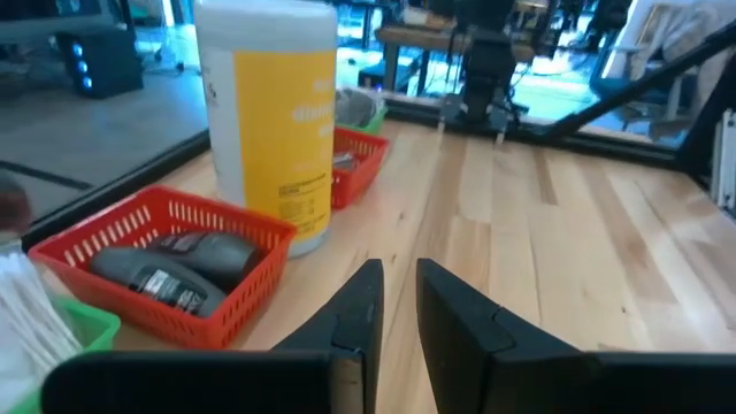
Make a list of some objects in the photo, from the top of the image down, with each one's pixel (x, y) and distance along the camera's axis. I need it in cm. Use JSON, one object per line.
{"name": "wooden desk", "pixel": [393, 37], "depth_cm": 183.0}
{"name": "black computer tower", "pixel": [101, 63], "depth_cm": 306.3}
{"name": "white yellow wipes canister", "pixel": [268, 66], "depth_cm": 26.1}
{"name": "black computer tower", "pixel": [373, 76], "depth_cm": 249.0}
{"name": "office chair", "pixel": [668, 106], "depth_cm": 222.3}
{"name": "green plastic basket", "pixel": [374, 127], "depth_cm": 54.5}
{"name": "red plastic basket", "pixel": [369, 151], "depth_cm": 49.4}
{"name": "red plastic basket", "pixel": [151, 212], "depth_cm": 33.7}
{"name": "wooden desk", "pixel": [595, 253], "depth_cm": 40.5}
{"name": "gray deodorant bottle", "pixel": [223, 259], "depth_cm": 28.9}
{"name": "gray deodorant bottle", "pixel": [161, 278], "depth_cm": 26.8}
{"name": "green plastic basket", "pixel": [96, 329], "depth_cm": 21.5}

